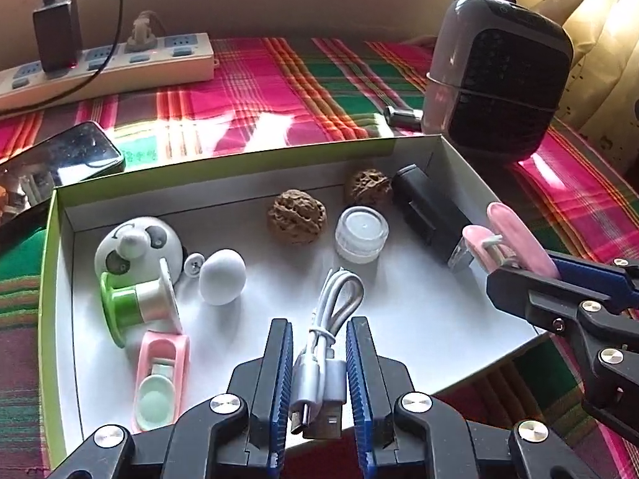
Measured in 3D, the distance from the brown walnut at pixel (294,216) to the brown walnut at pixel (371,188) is 52 millimeters.
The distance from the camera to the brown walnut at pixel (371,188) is 211 millimeters.
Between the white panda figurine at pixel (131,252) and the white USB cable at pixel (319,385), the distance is 107 millimeters.
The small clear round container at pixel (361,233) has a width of 26 millimeters.
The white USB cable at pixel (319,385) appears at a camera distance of 106 millimeters.
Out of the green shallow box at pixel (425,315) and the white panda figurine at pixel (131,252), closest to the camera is the white panda figurine.
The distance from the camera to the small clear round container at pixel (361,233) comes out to 196 millimeters.
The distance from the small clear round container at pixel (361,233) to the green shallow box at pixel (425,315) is 54 millimeters.
